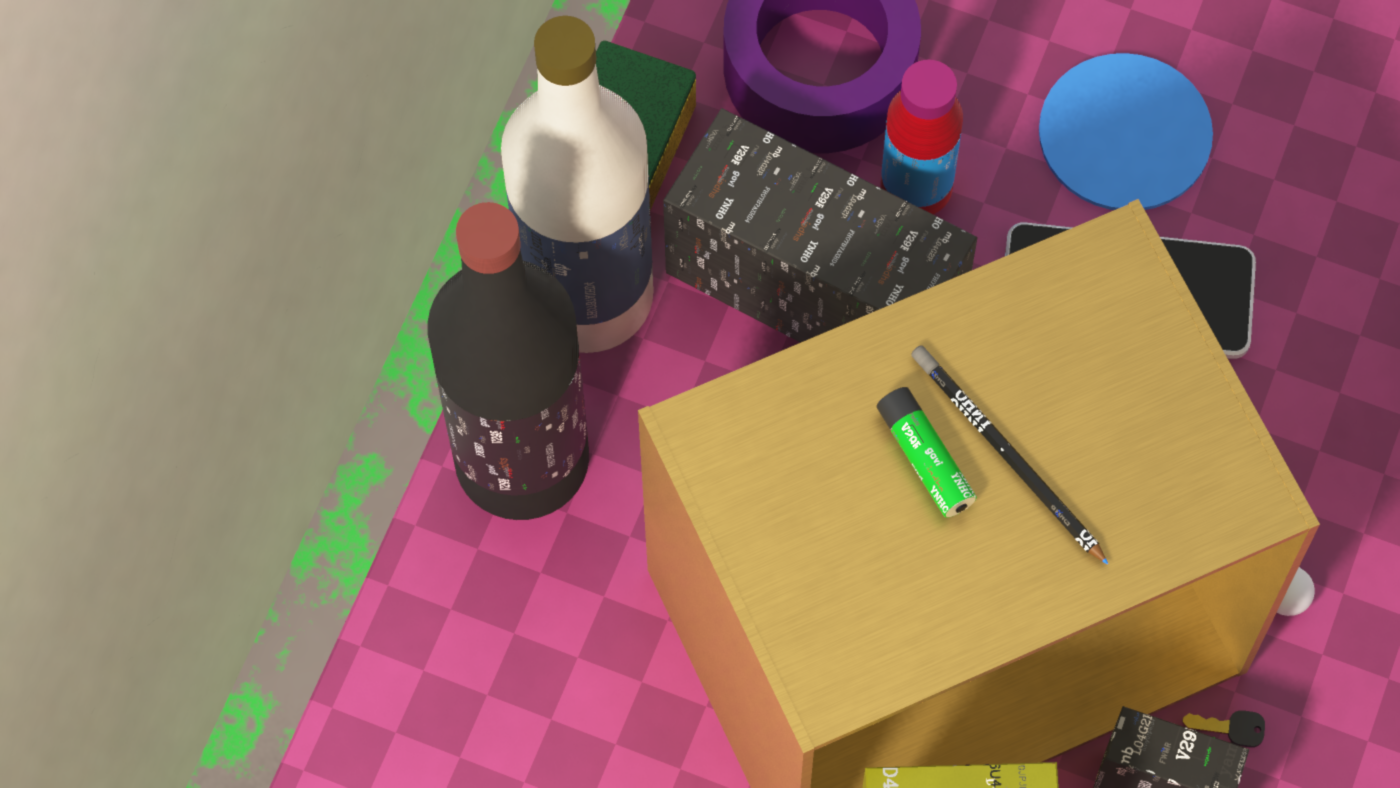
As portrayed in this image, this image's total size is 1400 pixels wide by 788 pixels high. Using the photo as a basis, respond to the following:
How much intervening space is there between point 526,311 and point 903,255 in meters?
0.252

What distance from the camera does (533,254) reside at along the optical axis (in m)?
1.791

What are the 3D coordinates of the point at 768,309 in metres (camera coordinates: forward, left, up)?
(1.878, -0.039, 0.048)

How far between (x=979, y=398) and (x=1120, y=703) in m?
0.264

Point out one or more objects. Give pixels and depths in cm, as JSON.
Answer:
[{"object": "box", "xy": [799, 234], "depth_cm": 181.4}, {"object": "battery", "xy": [926, 452], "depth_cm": 159.7}]

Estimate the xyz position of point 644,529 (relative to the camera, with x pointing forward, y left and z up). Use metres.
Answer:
(1.855, 0.031, -0.075)

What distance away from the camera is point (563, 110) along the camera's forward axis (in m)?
1.665

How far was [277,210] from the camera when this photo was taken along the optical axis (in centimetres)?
218.0

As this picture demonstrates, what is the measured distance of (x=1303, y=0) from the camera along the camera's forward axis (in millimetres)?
1978

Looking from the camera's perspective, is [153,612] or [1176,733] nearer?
[1176,733]

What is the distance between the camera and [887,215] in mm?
1818

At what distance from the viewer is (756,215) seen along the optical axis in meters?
1.818

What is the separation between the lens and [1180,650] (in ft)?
5.974

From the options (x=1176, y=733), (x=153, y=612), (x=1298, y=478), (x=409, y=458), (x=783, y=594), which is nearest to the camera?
(x=783, y=594)

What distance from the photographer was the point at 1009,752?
1.800 m

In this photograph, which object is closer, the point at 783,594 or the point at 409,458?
the point at 783,594

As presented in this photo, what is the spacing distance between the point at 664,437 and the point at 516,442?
5.89 inches

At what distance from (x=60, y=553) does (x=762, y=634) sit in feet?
1.924
